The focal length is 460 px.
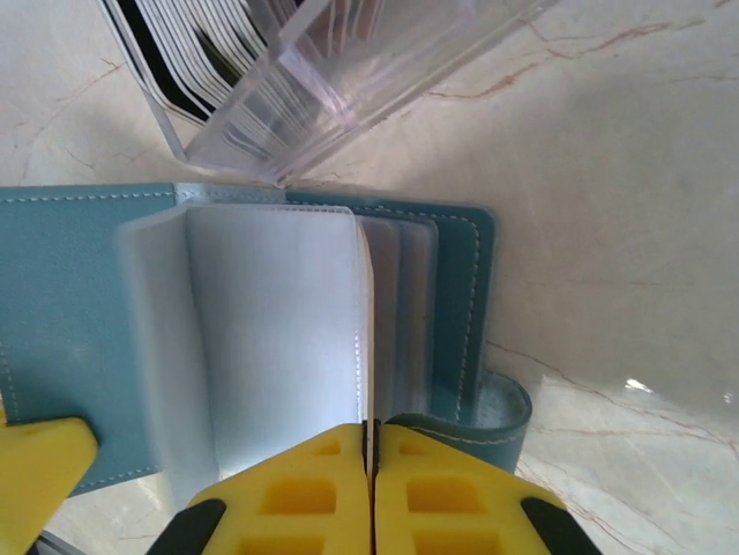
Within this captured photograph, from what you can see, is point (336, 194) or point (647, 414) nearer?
point (647, 414)

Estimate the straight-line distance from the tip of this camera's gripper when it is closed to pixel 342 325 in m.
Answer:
0.042

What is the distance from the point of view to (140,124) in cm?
15.0

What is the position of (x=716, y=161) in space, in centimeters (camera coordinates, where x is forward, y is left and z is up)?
(8.3, -6.5, 2.2)

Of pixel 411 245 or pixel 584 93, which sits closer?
pixel 584 93

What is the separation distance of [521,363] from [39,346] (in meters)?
0.143

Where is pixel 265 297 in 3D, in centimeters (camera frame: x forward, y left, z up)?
(13.5, 2.9, -0.5)

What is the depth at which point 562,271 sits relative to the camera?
3.95 inches

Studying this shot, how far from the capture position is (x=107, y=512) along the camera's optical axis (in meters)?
0.244

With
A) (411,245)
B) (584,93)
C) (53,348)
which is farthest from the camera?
(53,348)

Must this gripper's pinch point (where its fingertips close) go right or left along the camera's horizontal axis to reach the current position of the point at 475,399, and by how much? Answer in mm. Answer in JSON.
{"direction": "right", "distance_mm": 27}

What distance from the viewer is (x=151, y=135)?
14.9cm

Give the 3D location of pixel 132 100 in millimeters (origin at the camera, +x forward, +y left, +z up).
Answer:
(149, 77, 59)

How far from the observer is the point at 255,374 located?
0.142 m

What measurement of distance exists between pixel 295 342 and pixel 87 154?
0.110m

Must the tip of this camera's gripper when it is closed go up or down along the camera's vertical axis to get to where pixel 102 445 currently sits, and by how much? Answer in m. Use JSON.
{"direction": "down", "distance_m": 0.022}

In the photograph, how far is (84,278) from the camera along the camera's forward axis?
0.455 ft

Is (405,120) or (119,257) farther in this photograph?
(119,257)

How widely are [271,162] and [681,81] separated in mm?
86

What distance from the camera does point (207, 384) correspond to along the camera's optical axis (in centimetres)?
14.5

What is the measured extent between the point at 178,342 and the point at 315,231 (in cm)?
5.4

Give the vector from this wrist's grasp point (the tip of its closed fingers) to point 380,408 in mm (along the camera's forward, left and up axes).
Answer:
(33, -3, -1)

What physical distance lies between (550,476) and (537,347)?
0.118 feet

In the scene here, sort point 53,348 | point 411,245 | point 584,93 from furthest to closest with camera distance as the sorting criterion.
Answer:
point 53,348 > point 411,245 > point 584,93

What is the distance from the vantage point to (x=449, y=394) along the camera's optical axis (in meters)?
0.119

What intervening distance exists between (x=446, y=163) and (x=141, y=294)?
0.291ft

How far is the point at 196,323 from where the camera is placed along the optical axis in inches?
5.53
